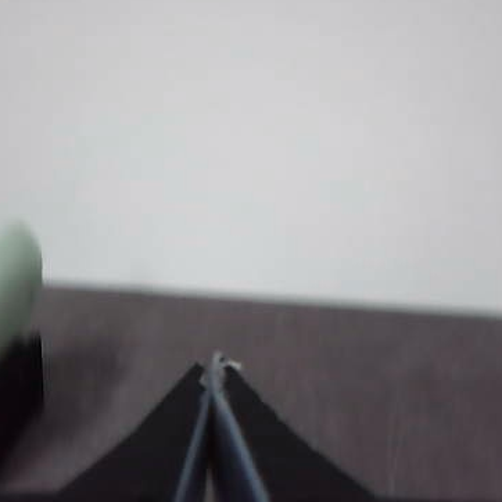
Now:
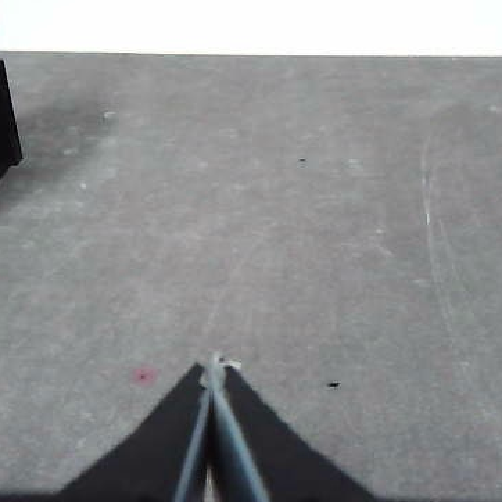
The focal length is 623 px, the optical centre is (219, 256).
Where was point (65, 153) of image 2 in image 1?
[82, 403]
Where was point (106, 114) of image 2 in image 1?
[119, 359]
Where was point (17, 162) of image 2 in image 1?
[39, 418]
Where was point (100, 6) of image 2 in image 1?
[120, 252]
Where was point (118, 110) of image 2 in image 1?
[130, 354]
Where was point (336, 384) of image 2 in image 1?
out of view
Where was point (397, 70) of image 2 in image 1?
[373, 319]
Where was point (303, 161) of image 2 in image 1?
hidden
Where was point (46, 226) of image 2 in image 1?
hidden
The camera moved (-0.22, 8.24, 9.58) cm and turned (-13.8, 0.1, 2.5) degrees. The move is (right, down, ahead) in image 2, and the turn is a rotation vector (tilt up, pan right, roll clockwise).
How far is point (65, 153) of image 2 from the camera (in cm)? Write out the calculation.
Same point in image 1: (82, 403)
Lens distortion: small
Corrected for the turn = (82, 403) rotated by (13.8, -0.1, -2.5) degrees = (88, 256)
Parallax in y = 256 - 153 = 103 px
Pixels from centre = 256 - 256 = 0 px
Depth = (focal length * move down - pixels from centre * move ahead) / parallax = (623 * 8.24 - 0 * 9.58) / 103 = (5133.52 - 0) / 103 = 5133.52 / 103 = 49.8 cm
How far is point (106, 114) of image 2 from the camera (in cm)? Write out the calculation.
Same point in image 1: (119, 359)
Lens distortion: small
Corrected for the turn = (119, 359) rotated by (13.8, -0.1, -2.5) degrees = (120, 212)
Parallax in y = 212 - 114 = 98 px
Pixels from centre = 212 - 256 = -44 px
Depth = (focal length * move down - pixels from centre * move ahead) / parallax = (623 * 8.24 - (-44) * 9.58) / 98 = (5133.52 - (-421.52)) / 98 = 5555.04 / 98 = 56.7 cm
